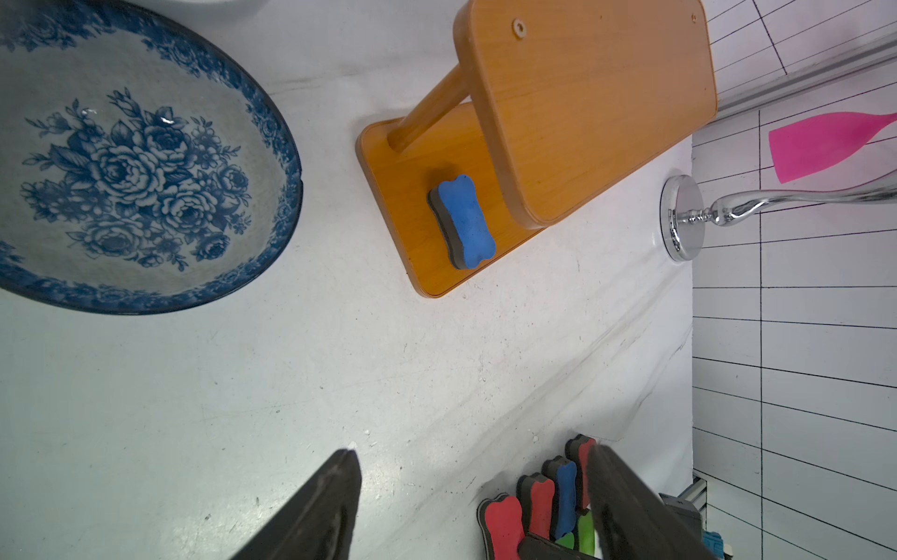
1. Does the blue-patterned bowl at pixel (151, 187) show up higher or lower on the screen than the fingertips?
higher
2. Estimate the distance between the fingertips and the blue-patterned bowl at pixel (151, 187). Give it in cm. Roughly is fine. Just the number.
20
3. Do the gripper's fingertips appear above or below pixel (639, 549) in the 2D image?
above
